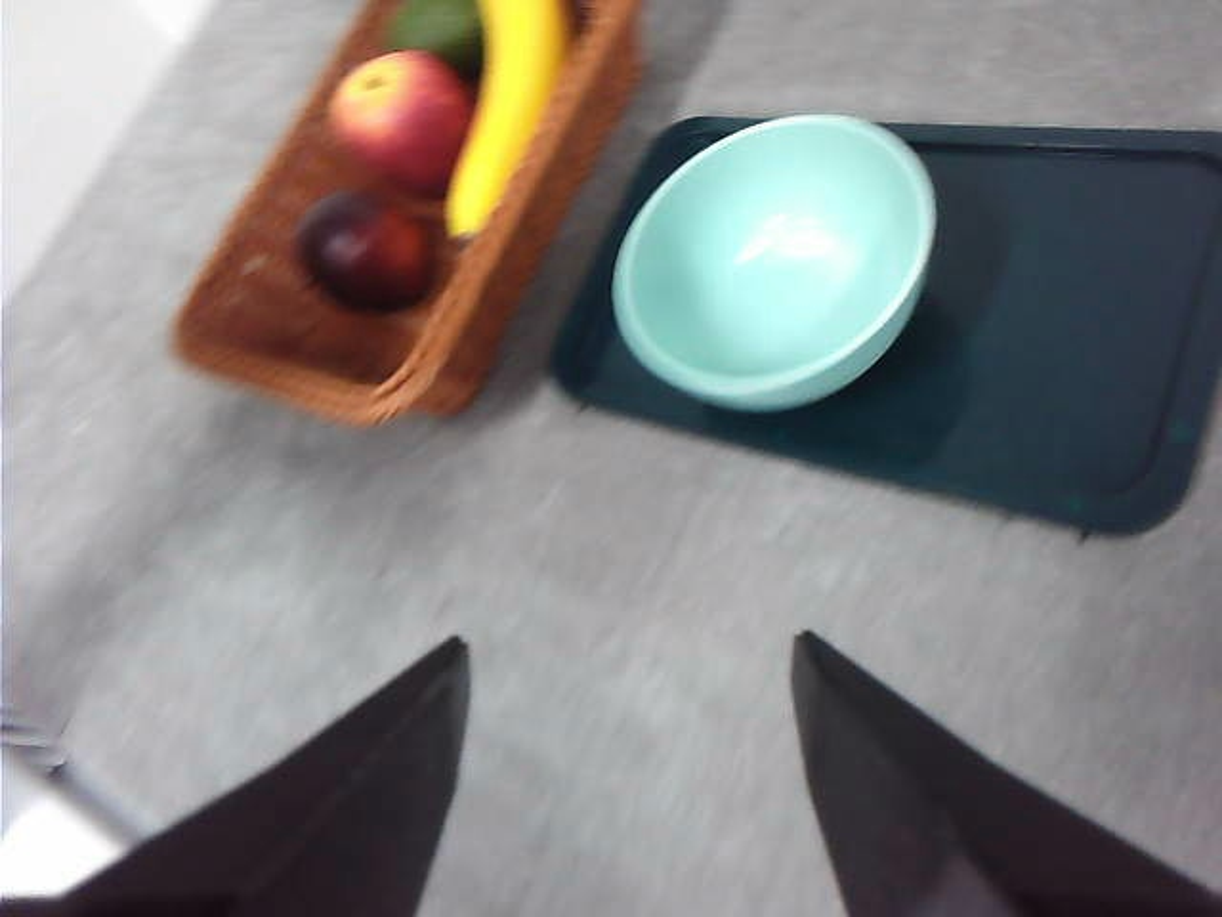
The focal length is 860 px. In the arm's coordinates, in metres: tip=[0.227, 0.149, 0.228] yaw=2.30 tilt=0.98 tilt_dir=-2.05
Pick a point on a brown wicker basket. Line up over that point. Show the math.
Brown wicker basket: pixel (285, 341)
Spot straight below the gripper: (917, 829)
Offset right in the image ≈ -0.304 m
Offset up in the image ≈ 0.268 m
Image right, in the arm's axes = (cos(yaw), sin(yaw)) = (cos(2.30), sin(2.30)) = (-0.666, 0.746)
Image up, in the arm's axes = (-sin(yaw), cos(yaw)) = (-0.746, -0.666)
Move = offset right * image right + offset up * image up = -0.304 * (-0.666, 0.746) + 0.268 * (-0.746, -0.666) = (0.003, -0.405) m
Target = tip + move = (0.227, 0.149) + (0.003, -0.405) = (0.230, -0.256) m
Length of the move = sqrt(0.003^2 + (-0.405)^2) = 0.405 m
Lined up already (within 0.02 m)? 0.405 >= 0.02, so no
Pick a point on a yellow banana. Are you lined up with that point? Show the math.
Yellow banana: pixel (499, 102)
Spot straight below the gripper: (917, 829)
Offset right in the image ≈ -0.142 m
Offset up in the image ≈ 0.344 m
Image right, in the arm's axes = (cos(yaw), sin(yaw)) = (cos(2.30), sin(2.30)) = (-0.666, 0.746)
Image up, in the arm's axes = (-sin(yaw), cos(yaw)) = (-0.746, -0.666)
Move = offset right * image right + offset up * image up = -0.142 * (-0.666, 0.746) + 0.344 * (-0.746, -0.666) = (-0.162, -0.335) m
Target = tip + move = (0.227, 0.149) + (-0.162, -0.335) = (0.065, -0.186) m
Length of the move = sqrt((-0.162)^2 + (-0.335)^2) = 0.372 m
Lined up (within 0.02 m)? 0.372 >= 0.02, so no
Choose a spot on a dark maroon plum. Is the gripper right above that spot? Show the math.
Dark maroon plum: pixel (367, 253)
Spot straight below the gripper: (917, 829)
Offset right in the image ≈ -0.211 m
Offset up in the image ≈ 0.266 m
Image right, in the arm's axes = (cos(yaw), sin(yaw)) = (cos(2.30), sin(2.30)) = (-0.666, 0.746)
Image up, in the arm's axes = (-sin(yaw), cos(yaw)) = (-0.746, -0.666)
Move = offset right * image right + offset up * image up = -0.211 * (-0.666, 0.746) + 0.266 * (-0.746, -0.666) = (-0.058, -0.335) m
Target = tip + move = (0.227, 0.149) + (-0.058, -0.335) = (0.169, -0.186) m
Length of the move = sqrt((-0.058)^2 + (-0.335)^2) = 0.340 m
Lined up (within 0.02 m)? 0.340 >= 0.02, so no
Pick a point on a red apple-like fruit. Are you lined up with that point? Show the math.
Red apple-like fruit: pixel (403, 115)
Spot straight below the gripper: (917, 829)
Offset right in the image ≈ -0.190 m
Offset up in the image ≈ 0.341 m
Image right, in the arm's axes = (cos(yaw), sin(yaw)) = (cos(2.30), sin(2.30)) = (-0.666, 0.746)
Image up, in the arm's axes = (-sin(yaw), cos(yaw)) = (-0.746, -0.666)
Move = offset right * image right + offset up * image up = -0.190 * (-0.666, 0.746) + 0.341 * (-0.746, -0.666) = (-0.128, -0.369) m
Target = tip + move = (0.227, 0.149) + (-0.128, -0.369) = (0.099, -0.220) m
Length of the move = sqrt((-0.128)^2 + (-0.369)^2) = 0.391 m
Lined up (within 0.02 m)? 0.391 >= 0.02, so no
